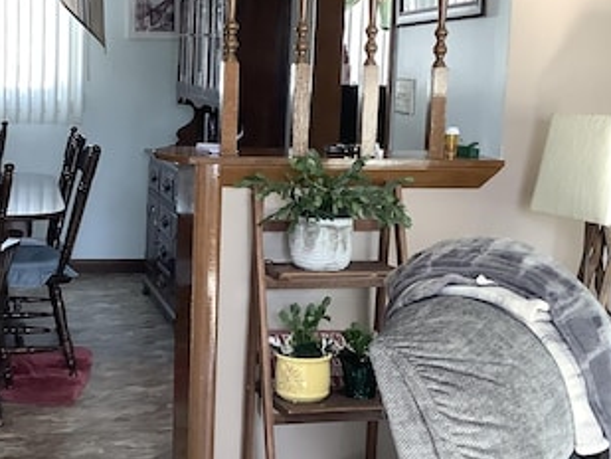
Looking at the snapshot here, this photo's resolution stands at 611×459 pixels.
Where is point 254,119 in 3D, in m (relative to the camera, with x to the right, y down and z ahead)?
(-0.23, -0.48, 4.63)

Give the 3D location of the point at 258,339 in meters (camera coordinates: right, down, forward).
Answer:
(-0.12, 0.28, 2.66)

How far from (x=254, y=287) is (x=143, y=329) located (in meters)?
2.54

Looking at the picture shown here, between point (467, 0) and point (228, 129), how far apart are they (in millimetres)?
1050

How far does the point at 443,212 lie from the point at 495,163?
0.19 metres

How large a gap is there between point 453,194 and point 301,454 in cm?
81

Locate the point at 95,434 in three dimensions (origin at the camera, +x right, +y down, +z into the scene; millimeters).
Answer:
(-741, 726, 3680)

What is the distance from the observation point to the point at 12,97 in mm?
6052

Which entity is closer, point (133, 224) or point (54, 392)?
point (54, 392)

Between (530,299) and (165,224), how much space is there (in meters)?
3.88

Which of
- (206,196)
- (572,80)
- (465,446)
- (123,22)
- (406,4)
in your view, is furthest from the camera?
(123,22)

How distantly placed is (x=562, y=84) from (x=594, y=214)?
673 mm

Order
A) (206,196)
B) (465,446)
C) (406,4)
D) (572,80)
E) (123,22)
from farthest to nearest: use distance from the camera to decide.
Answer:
(123,22)
(406,4)
(572,80)
(206,196)
(465,446)

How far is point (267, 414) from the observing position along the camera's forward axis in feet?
8.35

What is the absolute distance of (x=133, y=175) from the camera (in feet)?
20.9

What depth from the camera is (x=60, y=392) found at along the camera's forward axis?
4.07 m

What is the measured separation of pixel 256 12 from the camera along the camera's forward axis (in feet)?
14.8

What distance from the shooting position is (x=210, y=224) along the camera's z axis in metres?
2.63

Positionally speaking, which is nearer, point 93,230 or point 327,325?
point 327,325

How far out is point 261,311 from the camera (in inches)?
101

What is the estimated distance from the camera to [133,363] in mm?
4565

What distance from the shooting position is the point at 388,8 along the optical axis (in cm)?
391

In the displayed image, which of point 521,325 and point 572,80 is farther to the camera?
point 572,80
